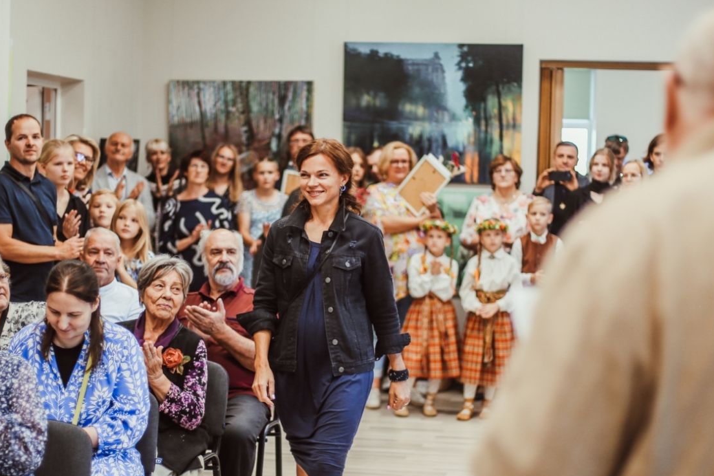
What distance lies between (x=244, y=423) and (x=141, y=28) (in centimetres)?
657

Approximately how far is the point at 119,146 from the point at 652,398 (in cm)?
685

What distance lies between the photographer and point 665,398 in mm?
1196

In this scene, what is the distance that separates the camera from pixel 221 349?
15.3 ft

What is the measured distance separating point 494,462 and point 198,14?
9.37 m

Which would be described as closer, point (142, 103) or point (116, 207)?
point (116, 207)

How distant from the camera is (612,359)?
3.89ft

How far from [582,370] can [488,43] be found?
894 cm

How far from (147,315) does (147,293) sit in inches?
3.7

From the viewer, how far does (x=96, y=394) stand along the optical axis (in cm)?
334

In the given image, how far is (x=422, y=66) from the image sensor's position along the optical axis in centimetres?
984

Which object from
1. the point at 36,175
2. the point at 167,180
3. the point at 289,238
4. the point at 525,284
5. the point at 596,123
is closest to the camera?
the point at 289,238

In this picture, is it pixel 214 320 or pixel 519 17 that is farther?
pixel 519 17

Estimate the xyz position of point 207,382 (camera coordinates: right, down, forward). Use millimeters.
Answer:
(-571, 554, 3982)

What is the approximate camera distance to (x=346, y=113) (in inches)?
389

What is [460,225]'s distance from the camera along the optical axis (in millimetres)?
9675

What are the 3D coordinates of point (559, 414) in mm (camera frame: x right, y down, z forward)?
(227, 198, 1179)

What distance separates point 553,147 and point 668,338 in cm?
888

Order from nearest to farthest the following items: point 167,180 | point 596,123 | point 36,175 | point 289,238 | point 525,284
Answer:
1. point 289,238
2. point 36,175
3. point 525,284
4. point 167,180
5. point 596,123

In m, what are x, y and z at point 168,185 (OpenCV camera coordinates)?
(-1.49, -0.41, 8.25)

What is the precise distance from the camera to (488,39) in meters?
9.86

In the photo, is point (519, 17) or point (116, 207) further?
point (519, 17)

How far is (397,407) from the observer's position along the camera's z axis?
3.75 metres
